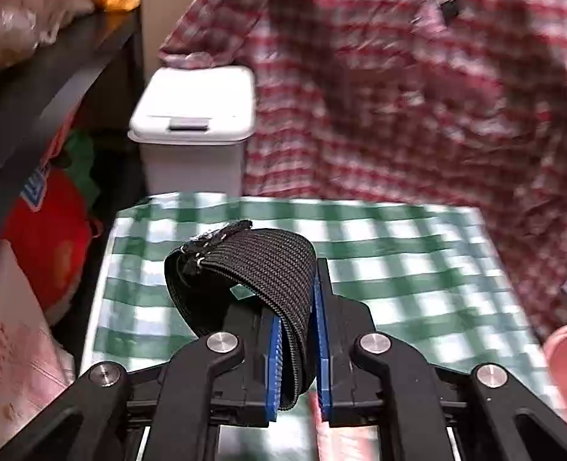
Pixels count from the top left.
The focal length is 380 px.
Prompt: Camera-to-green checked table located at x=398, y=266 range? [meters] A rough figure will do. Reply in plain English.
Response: 0.43m.

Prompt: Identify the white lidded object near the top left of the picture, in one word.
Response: Bin

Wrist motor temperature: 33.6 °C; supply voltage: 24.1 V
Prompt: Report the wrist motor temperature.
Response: 33.6 °C

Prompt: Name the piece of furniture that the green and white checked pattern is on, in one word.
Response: Table

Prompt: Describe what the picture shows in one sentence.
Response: A black two-fingered gripper holds a curved piece of black woven material over a green and white checked surface, with a white lidded container and red checked fabric behind it.

